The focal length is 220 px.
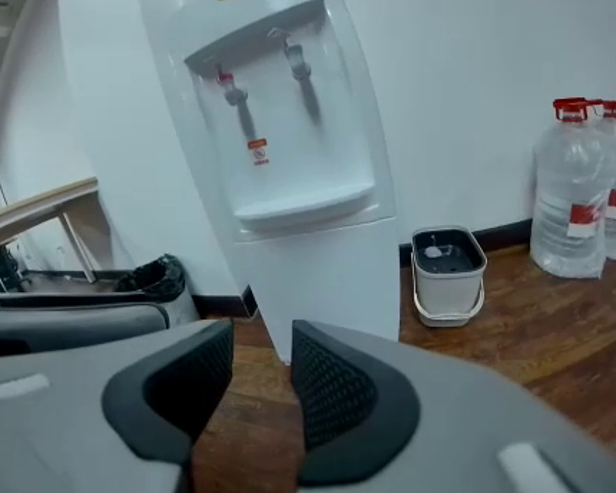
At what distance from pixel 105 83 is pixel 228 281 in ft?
2.69

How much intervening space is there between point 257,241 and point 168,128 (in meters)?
0.44

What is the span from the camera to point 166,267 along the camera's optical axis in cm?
62.4

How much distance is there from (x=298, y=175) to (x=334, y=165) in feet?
0.20

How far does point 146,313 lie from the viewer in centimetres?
7.7

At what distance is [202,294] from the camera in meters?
0.74

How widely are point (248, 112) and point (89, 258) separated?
1963mm

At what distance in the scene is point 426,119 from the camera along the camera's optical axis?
0.56 m

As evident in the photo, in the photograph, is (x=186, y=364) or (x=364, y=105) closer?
(x=186, y=364)

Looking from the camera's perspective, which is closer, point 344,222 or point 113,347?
point 113,347

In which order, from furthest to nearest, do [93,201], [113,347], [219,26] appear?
[93,201] → [219,26] → [113,347]

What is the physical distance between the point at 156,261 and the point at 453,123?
43.27 inches

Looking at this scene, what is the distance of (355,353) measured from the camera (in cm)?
7.8

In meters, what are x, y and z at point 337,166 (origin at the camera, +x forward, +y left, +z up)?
(0.324, -0.048, 0.123)

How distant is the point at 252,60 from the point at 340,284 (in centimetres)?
41.3

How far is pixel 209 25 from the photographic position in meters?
0.20

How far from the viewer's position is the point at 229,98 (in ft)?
0.84

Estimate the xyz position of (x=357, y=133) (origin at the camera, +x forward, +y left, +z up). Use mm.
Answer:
(288, -76, 160)

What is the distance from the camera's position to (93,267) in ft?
4.20

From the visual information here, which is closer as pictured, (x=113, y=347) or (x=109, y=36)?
(x=113, y=347)

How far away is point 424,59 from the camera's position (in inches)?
18.66

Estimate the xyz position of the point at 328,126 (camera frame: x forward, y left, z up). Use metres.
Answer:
(0.297, -0.036, 0.178)

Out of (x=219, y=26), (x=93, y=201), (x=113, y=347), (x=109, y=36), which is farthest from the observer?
(x=93, y=201)
